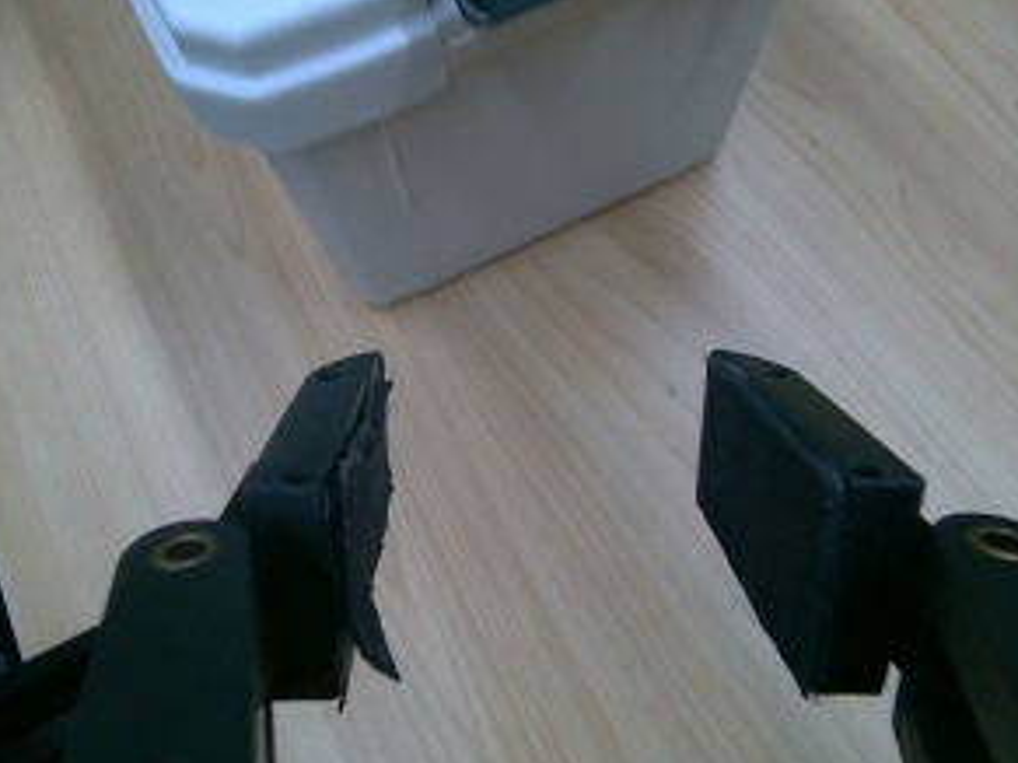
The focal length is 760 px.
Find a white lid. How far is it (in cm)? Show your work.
Position in the image: (285, 19)
Opposite edges: (155, 43), (439, 43)
Size in the image = 439 − 155 = 284 px
Real size ≈ 6.1 cm
Distance from the camera = focal length × real size ÷ size in the image = 760 × 6.1 ÷ 284 = 16.3 cm
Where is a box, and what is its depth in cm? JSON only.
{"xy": [470, 85], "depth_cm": 18.9}
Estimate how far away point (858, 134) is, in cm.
29.5
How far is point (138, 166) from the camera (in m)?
0.320
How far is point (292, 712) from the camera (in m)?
0.236
